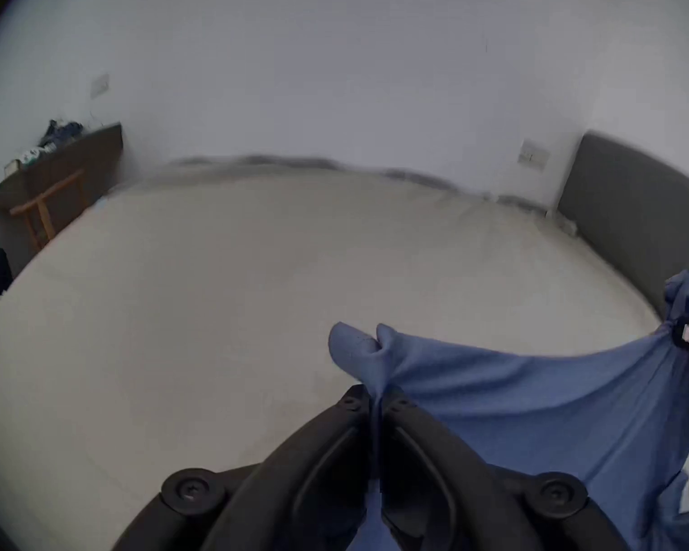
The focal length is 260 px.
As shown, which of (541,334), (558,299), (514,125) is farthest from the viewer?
(514,125)

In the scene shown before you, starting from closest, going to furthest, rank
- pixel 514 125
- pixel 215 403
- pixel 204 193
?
pixel 215 403 → pixel 204 193 → pixel 514 125

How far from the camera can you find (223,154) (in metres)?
0.98

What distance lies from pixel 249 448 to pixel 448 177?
1.15m

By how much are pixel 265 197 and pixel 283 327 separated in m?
0.47

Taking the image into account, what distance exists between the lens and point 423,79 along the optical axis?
0.78 meters

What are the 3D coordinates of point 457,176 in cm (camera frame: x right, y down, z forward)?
(49.3, -44.5, 101.4)

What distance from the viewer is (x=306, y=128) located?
926 millimetres

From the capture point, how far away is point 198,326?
32.5 centimetres

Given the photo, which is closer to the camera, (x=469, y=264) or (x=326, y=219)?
(x=469, y=264)

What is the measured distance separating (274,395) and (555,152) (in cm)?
144.6

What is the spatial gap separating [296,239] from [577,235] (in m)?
1.22

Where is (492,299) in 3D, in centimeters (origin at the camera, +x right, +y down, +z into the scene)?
(28.0, 4.6, 43.4)

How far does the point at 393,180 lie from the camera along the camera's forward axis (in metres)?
0.96

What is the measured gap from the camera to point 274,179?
0.81 m

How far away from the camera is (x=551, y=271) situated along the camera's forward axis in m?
0.56

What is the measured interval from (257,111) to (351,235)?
75.6 centimetres

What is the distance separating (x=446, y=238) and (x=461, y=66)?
0.76 metres

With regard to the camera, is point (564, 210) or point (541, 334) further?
point (564, 210)

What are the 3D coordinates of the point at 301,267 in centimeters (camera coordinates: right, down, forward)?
(-7.6, -1.4, 45.3)

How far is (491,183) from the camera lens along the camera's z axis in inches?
39.91

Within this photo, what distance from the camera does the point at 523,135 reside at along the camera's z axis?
0.85 metres
